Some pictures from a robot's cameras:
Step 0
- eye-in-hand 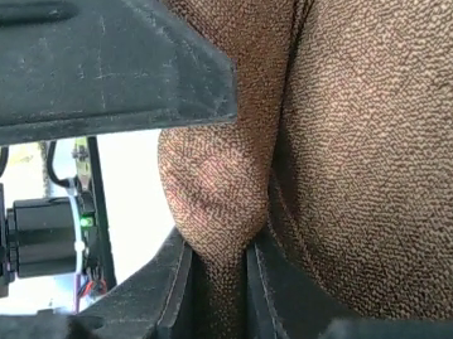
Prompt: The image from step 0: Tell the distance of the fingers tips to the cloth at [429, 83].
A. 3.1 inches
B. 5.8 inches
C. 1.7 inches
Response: A.

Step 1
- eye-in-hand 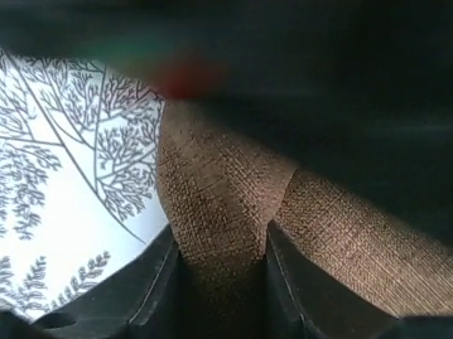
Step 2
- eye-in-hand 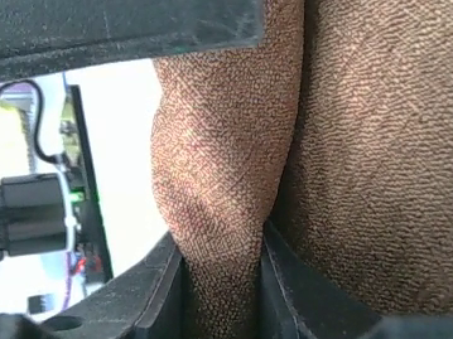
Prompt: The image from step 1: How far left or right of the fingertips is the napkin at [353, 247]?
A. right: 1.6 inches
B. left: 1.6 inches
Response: A.

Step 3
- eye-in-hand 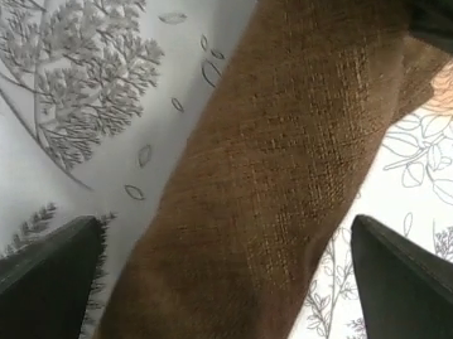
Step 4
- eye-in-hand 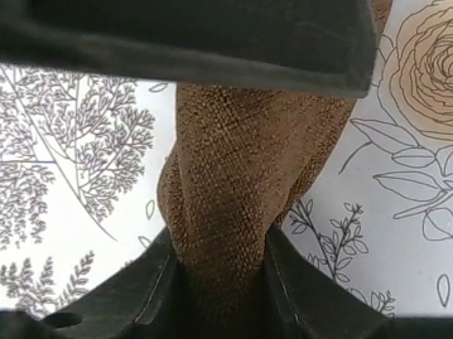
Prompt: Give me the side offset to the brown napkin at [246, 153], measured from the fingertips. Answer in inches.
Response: Right: 0.2 inches.

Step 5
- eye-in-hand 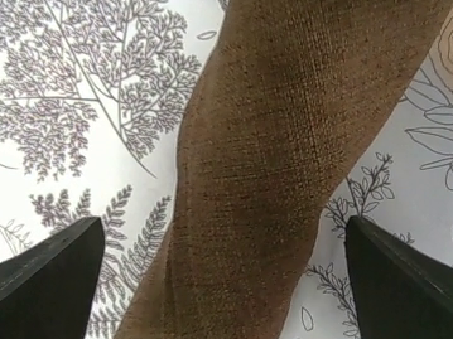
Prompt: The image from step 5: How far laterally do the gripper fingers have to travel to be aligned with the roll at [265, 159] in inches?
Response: Right: 0.5 inches.

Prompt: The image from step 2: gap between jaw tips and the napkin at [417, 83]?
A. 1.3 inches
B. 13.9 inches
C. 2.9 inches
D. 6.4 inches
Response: C.

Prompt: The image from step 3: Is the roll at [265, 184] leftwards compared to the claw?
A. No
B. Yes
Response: A.

